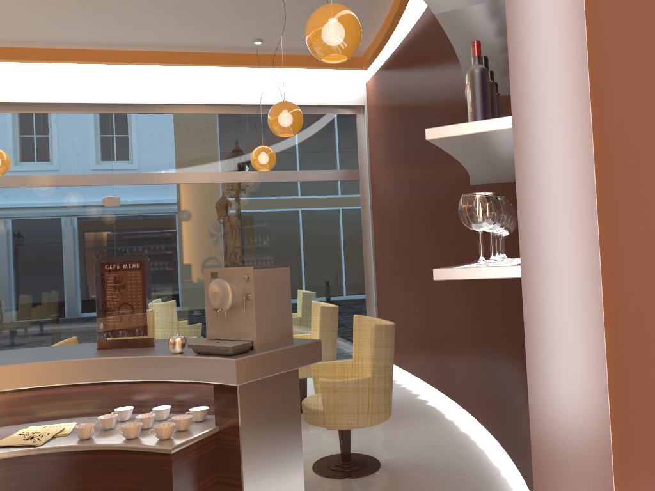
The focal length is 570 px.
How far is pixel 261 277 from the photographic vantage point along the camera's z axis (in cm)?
230

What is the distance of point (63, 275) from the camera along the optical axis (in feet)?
22.6

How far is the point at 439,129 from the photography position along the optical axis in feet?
5.53

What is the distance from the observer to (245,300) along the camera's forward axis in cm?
227

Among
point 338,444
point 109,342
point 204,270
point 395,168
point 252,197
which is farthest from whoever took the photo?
point 252,197

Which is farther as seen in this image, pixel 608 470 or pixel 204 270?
pixel 204 270

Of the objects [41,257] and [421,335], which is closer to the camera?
[421,335]

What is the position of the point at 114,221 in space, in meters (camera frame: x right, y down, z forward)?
(-2.64, -0.30, 7.02)

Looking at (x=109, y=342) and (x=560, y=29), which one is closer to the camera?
(x=560, y=29)

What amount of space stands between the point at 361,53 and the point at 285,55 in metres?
0.95

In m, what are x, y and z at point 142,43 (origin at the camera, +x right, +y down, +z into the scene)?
(-2.09, -2.29, 6.43)

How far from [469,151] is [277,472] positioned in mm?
1498

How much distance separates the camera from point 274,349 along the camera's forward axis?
7.53 feet

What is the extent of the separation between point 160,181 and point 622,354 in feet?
20.5

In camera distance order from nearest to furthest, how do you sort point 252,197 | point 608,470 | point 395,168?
point 608,470 → point 395,168 → point 252,197

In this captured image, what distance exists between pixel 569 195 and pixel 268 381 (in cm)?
139

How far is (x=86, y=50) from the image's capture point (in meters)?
6.52

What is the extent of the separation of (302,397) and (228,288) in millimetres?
3590

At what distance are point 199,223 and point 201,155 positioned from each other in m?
0.87

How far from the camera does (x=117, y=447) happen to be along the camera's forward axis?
2.06 m

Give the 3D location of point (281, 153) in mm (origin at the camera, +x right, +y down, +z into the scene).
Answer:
(-613, -1213, 7495)

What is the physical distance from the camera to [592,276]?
1504mm

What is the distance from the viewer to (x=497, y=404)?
13.0ft
